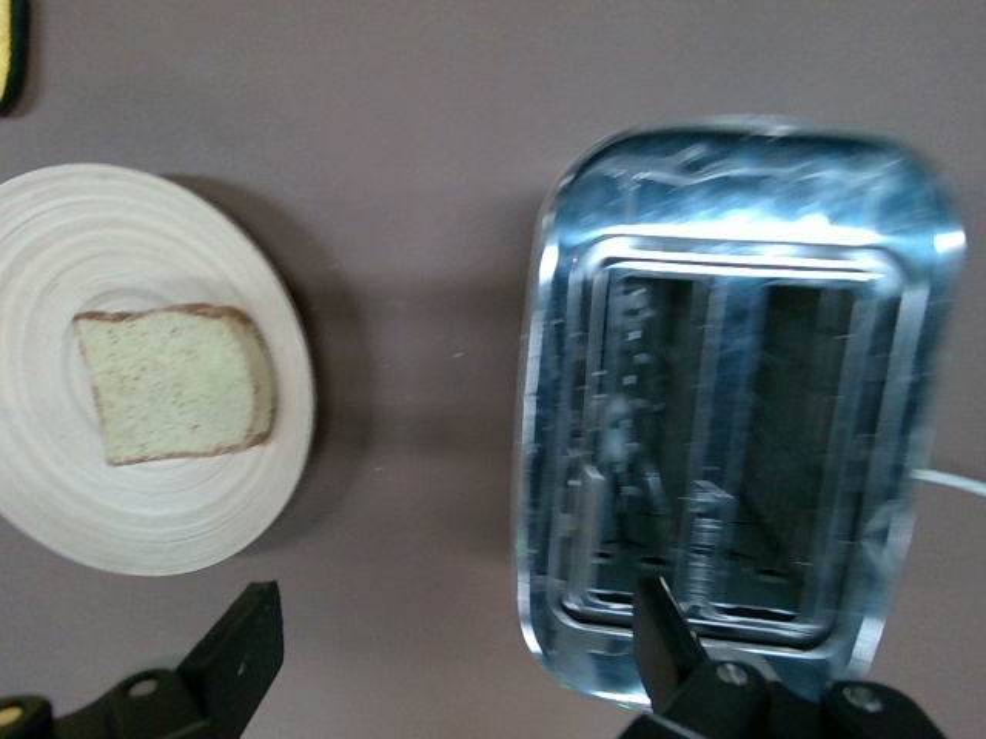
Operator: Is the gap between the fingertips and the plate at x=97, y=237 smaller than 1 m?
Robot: Yep.
